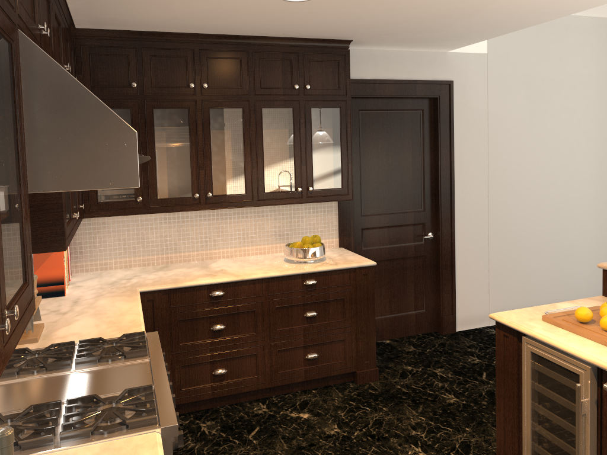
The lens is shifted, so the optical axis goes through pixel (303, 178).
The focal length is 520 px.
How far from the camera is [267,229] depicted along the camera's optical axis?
424cm

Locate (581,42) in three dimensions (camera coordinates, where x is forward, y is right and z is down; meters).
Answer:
(5.24, 2.79, -1.35)

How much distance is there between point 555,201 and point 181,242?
12.0 ft

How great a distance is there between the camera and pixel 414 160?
4771mm

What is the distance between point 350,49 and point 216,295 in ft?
7.55

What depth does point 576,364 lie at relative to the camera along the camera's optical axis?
7.09 feet

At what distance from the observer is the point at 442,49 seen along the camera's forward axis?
4.60 meters

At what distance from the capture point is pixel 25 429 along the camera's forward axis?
1659mm

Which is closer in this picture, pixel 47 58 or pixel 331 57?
pixel 47 58

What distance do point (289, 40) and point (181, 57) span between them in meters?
0.81

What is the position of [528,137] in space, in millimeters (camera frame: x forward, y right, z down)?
(5076, 2182, -391)

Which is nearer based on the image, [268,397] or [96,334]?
[96,334]

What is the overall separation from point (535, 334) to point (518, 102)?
318 centimetres

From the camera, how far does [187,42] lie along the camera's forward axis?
12.1 ft

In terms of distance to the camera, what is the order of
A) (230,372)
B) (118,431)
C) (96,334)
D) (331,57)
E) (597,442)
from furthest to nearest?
(331,57) > (230,372) > (96,334) > (597,442) > (118,431)

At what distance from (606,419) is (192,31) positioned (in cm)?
318

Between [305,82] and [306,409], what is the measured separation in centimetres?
233

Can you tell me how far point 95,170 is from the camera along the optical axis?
1523 millimetres

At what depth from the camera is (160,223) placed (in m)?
3.96

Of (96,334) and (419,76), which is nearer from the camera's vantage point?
(96,334)

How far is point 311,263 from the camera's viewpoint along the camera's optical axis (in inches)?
152

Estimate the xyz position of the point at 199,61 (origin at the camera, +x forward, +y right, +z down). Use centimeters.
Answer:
(370, -74, -83)

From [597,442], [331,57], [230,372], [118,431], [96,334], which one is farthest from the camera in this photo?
[331,57]
